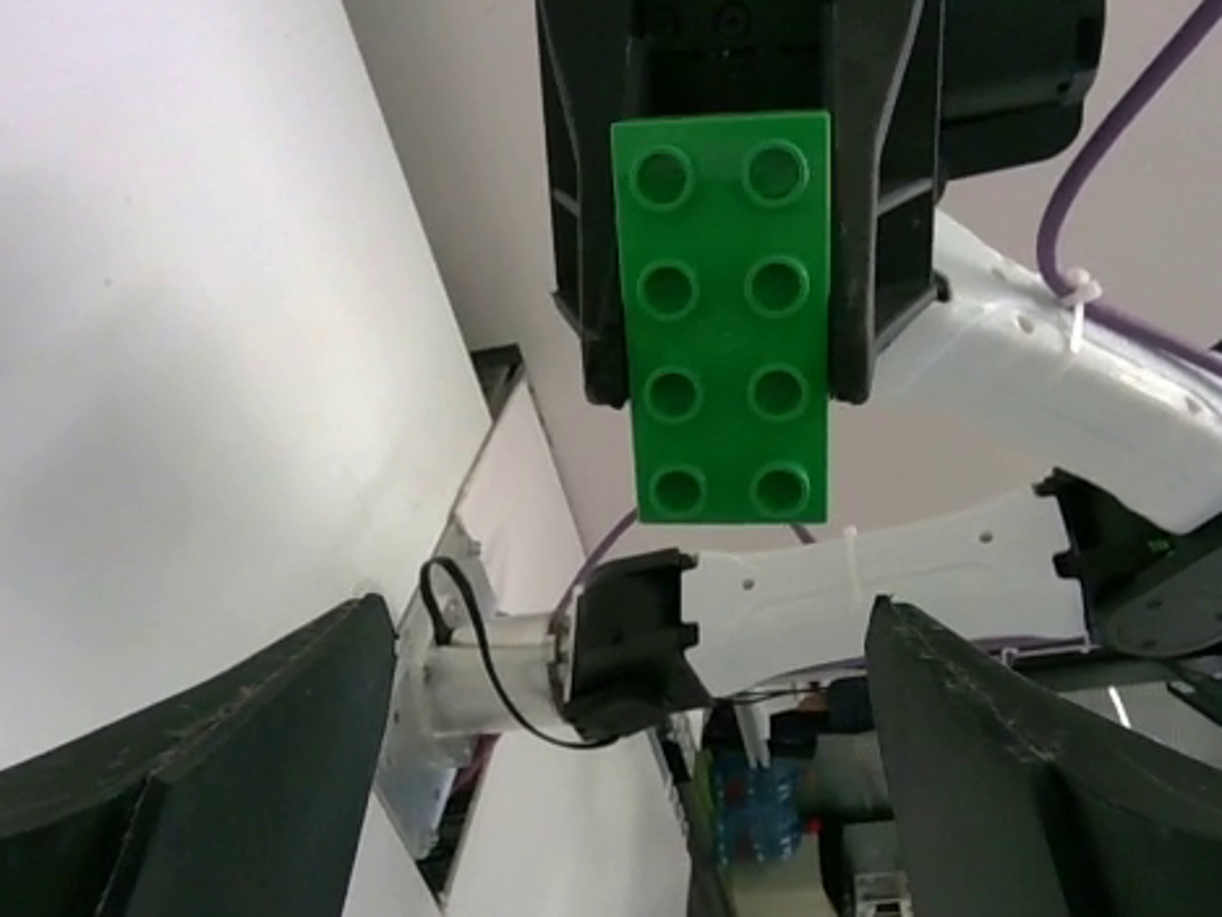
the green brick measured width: 30 mm
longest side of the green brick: 63 mm
